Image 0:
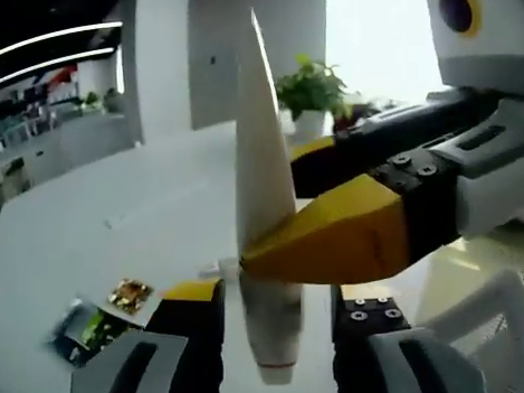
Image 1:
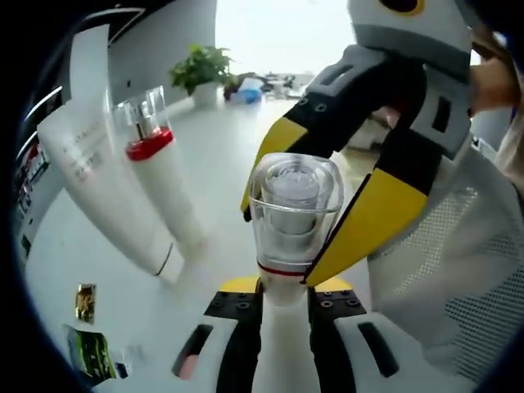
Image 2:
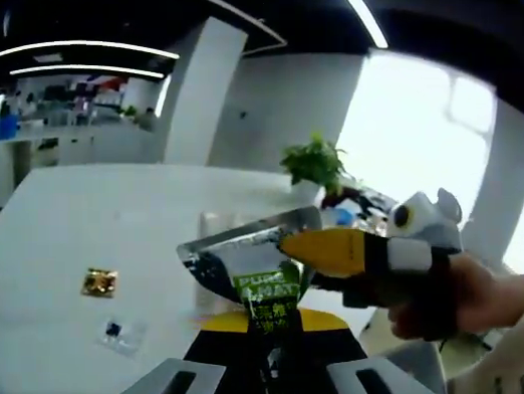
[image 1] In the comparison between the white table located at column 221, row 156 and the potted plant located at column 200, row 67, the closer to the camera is the white table.
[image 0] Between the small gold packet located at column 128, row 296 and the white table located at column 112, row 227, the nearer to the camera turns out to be the small gold packet.
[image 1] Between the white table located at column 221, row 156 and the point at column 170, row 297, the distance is 0.275 m.
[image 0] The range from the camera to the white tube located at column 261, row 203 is 0.070 m.
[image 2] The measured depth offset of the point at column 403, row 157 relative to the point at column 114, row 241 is 1.497 m.
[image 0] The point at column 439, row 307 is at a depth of 0.256 m.
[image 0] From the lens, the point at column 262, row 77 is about 0.066 m away.
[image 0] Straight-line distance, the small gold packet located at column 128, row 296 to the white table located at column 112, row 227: 0.218 m.
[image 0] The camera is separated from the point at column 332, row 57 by 2.021 m.
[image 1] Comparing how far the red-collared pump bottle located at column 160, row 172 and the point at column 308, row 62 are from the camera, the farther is the point at column 308, row 62.
